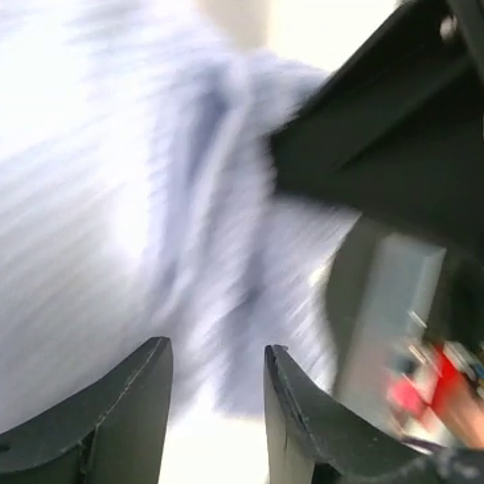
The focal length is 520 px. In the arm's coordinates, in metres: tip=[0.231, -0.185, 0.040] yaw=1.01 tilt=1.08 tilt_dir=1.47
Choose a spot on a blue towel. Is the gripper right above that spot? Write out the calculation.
Blue towel: at (42, 175)
Where the gripper would land: (138, 326)
Error right in the image: about -0.025 m
Error up in the image: about 0.054 m
Image right, in the arm's axes = (cos(yaw), sin(yaw)) = (cos(1.01), sin(1.01)) = (0.532, 0.847)
Image up, in the arm's axes = (-sin(yaw), cos(yaw)) = (-0.847, 0.532)
Move = error right * image right + error up * image up = -0.025 * (0.532, 0.847) + 0.054 * (-0.847, 0.532) = (-0.059, 0.008) m
New position = tip + move = (0.231, -0.185) + (-0.059, 0.008) = (0.172, -0.177) m
Length of the move = sqrt((-0.059)^2 + 0.008^2) = 0.060 m
Lined up (within 0.02 m)? 0.060 >= 0.02, so no
